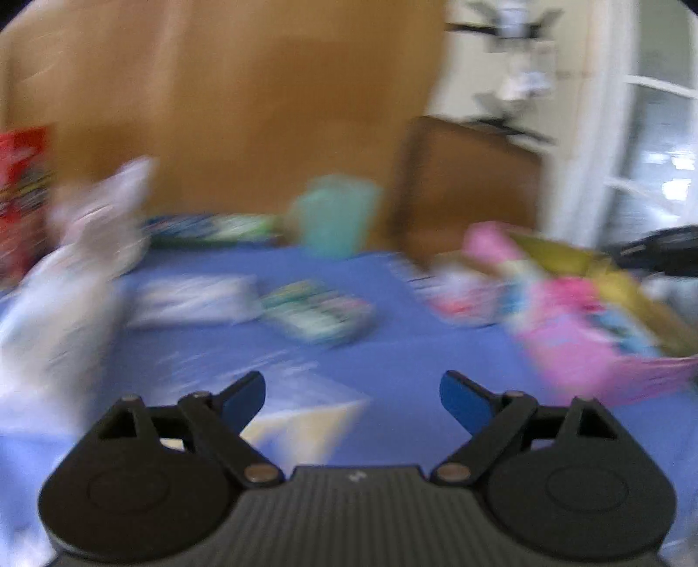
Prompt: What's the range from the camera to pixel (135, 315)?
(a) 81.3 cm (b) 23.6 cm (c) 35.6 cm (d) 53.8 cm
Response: b

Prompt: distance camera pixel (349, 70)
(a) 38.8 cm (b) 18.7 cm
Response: a

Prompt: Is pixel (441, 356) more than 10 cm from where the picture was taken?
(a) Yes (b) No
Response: a

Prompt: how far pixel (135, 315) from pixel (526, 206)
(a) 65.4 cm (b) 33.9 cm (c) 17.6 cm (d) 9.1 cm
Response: a

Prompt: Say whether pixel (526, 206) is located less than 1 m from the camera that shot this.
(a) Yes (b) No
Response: a

